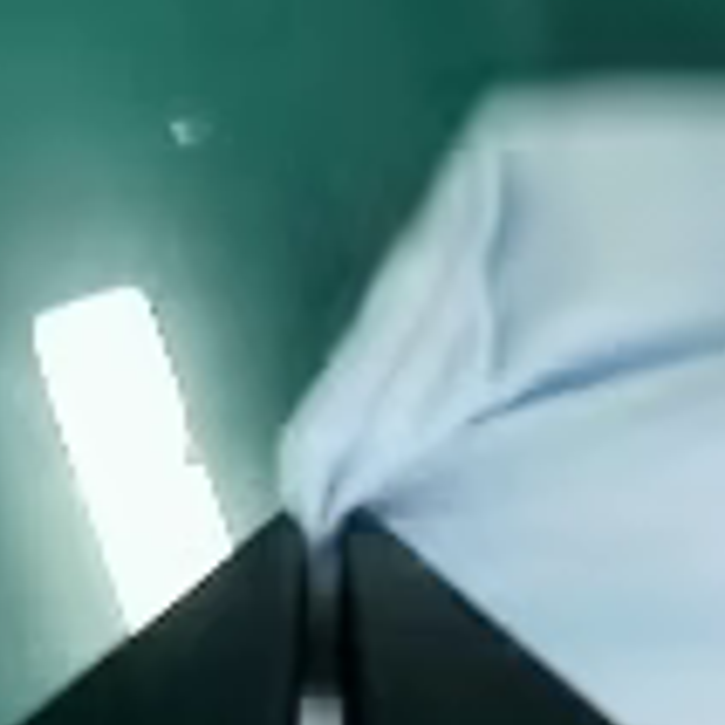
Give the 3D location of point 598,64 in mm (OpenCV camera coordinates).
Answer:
(63, -80, 440)

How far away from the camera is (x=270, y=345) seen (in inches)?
17.10

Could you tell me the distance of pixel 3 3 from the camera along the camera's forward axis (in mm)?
450

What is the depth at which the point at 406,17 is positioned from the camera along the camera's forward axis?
44.4 cm

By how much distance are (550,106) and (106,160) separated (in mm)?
120

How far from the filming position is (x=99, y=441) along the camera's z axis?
0.439 meters

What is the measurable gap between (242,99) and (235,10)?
2.6cm

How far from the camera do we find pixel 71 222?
1.444 feet

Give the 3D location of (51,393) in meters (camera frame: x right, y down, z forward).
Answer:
(-0.083, 0.008, 0.440)

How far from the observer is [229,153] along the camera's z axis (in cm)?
43.9

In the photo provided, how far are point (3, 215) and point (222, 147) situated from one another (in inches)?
2.43

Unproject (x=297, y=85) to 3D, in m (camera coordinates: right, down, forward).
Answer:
(-0.018, -0.075, 0.442)

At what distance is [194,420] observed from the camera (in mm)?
437

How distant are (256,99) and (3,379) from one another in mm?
101

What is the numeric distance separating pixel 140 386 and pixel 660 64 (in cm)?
16.4

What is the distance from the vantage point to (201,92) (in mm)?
443

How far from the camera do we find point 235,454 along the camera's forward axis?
1.430ft

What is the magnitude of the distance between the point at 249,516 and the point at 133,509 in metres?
0.031
